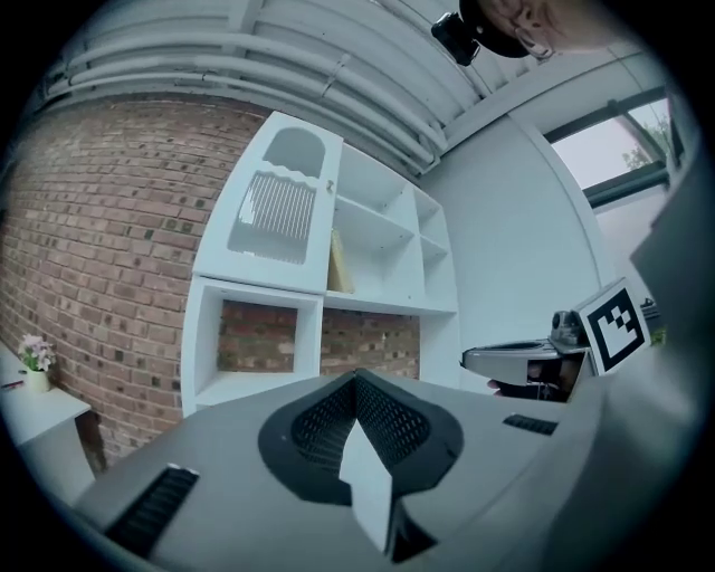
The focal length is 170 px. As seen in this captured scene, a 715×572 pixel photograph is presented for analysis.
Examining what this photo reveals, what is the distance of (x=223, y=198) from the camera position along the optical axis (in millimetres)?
311

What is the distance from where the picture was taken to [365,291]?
79.0 centimetres

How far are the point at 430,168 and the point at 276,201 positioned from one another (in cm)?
144.3

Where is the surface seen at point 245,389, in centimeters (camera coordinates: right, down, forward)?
(-29.3, 26.8, 34.9)

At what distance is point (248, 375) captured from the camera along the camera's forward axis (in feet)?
1.461

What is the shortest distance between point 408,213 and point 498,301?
0.753 meters

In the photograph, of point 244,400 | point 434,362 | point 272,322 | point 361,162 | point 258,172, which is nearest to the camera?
point 244,400

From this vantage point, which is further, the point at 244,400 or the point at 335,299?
the point at 335,299

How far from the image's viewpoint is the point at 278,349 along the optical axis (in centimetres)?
59.9

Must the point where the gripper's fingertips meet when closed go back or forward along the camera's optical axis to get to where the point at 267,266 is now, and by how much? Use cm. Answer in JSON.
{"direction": "forward", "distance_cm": 23.6}

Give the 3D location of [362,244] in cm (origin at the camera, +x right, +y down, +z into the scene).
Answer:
(2.0, -20.6, 80.6)

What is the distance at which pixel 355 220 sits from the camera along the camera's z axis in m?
0.622

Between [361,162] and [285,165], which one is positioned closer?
[285,165]

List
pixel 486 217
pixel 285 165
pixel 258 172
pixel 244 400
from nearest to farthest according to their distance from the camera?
1. pixel 244 400
2. pixel 258 172
3. pixel 285 165
4. pixel 486 217

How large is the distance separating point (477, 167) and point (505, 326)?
120.6cm

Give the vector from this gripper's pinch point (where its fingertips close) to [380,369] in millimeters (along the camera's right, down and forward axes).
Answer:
(109, 392, 736)

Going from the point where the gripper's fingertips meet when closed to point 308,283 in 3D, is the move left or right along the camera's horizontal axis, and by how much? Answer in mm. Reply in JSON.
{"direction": "left", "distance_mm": 125}

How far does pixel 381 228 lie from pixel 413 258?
188 mm

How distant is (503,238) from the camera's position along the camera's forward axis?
857 mm

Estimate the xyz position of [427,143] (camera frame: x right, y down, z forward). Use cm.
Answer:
(59.4, -123.5, 114.1)

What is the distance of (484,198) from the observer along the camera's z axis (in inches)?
38.11

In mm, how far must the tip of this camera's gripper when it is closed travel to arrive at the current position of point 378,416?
36

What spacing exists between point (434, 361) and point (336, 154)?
1.075 metres

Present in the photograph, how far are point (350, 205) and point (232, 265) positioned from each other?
404mm

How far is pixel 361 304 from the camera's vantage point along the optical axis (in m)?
0.565

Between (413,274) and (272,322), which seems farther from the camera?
(413,274)

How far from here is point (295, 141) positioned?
1.482 feet
